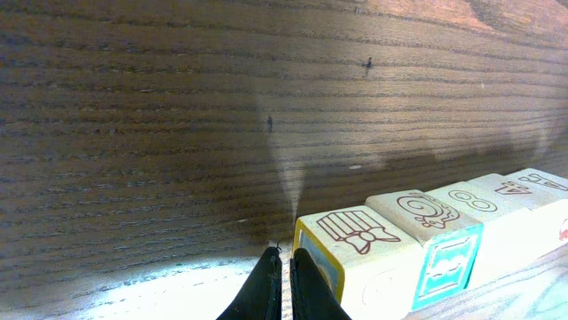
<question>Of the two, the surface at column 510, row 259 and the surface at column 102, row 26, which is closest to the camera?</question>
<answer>The surface at column 102, row 26</answer>
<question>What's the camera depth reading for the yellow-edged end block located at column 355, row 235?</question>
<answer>~92mm</answer>
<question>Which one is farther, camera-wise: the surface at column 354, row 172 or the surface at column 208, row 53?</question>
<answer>The surface at column 354, row 172</answer>
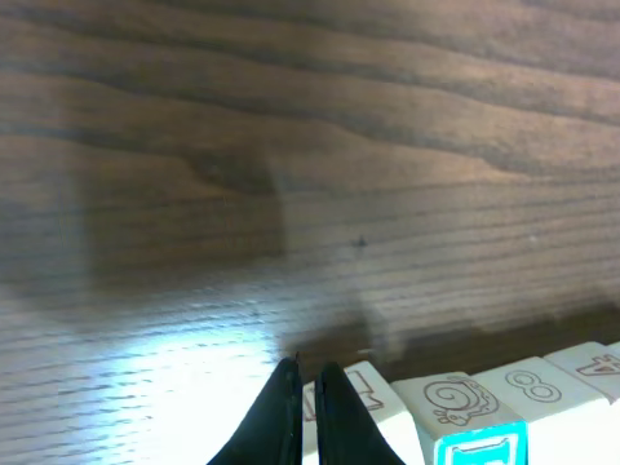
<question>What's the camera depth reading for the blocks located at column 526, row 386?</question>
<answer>~136mm</answer>
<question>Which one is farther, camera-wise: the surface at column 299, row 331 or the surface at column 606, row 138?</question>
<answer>The surface at column 606, row 138</answer>
